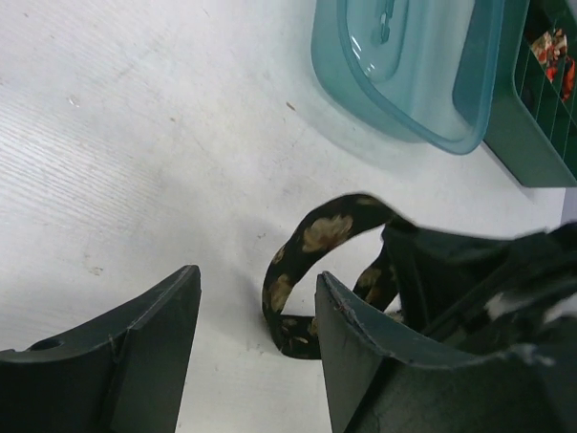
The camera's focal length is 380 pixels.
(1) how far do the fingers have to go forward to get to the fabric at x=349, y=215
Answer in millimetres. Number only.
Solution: 81
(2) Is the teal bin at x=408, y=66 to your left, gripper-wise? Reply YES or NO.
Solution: NO.
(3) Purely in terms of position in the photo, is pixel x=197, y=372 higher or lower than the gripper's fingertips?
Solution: Lower.
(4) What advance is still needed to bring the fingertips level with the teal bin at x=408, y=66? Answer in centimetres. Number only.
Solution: 38.5
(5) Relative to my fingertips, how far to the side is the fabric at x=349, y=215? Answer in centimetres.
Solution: right 5.5
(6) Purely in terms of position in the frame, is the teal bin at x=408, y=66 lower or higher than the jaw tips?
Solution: Higher.
